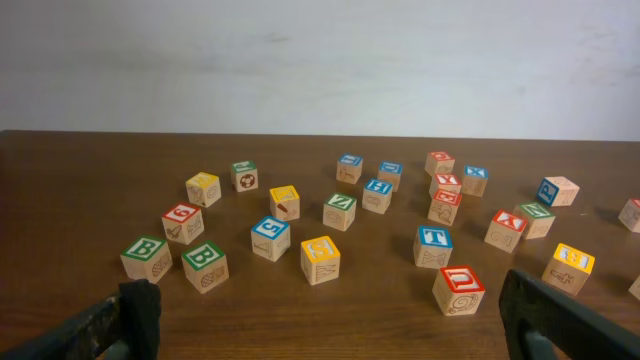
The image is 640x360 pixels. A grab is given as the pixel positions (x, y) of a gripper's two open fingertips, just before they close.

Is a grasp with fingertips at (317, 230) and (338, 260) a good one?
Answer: No

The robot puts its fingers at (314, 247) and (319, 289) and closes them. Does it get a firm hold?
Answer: Yes

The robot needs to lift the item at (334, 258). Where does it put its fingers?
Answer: [[293, 273], [343, 259]]

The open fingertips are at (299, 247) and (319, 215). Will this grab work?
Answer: No

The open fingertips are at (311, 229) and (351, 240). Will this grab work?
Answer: No

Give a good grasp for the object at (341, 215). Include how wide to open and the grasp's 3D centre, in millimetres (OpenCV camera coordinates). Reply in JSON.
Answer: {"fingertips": [[320, 210], [359, 224]], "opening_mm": 52, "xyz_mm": [23, 45, 393]}

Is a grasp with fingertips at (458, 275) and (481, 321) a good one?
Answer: Yes

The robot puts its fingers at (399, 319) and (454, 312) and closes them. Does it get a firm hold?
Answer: No

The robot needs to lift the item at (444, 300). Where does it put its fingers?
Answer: [[422, 273], [480, 331]]

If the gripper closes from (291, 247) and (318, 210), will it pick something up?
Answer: No

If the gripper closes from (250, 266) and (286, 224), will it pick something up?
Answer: Yes

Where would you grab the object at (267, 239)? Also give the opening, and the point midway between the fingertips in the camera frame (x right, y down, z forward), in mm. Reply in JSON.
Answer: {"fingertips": [[244, 244], [297, 240]], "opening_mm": 57, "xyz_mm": [-53, 67, 352]}

